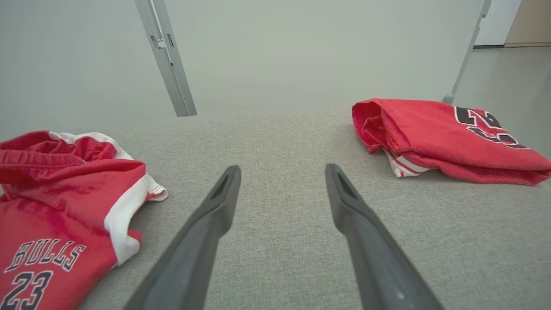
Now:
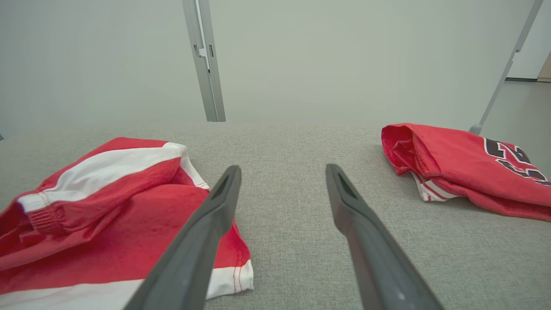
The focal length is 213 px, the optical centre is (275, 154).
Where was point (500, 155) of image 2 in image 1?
[471, 122]
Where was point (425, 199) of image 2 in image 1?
[398, 176]
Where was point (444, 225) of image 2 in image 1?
[418, 201]
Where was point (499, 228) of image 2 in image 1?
[474, 197]
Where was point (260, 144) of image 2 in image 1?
[227, 135]
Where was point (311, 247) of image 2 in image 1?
[282, 241]
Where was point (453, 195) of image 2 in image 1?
[425, 169]
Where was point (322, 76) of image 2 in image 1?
[292, 58]
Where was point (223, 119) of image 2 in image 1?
[194, 113]
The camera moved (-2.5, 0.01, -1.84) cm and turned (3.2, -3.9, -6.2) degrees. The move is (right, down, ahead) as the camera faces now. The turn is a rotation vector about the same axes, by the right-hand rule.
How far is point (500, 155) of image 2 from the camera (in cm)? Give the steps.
Match in image 1: (471, 122)
Lens distortion: too large to triangulate
Depth ≈ 29.0 cm
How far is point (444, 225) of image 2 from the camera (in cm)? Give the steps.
Match in image 1: (418, 201)
Lens distortion: small
Corrected for the turn = (418, 201) rotated by (-3.2, 3.9, 6.2) degrees = (436, 233)
Parallax in x = 436 − 444 = -8 px, too small to triangulate
Depth ≈ 22.8 cm
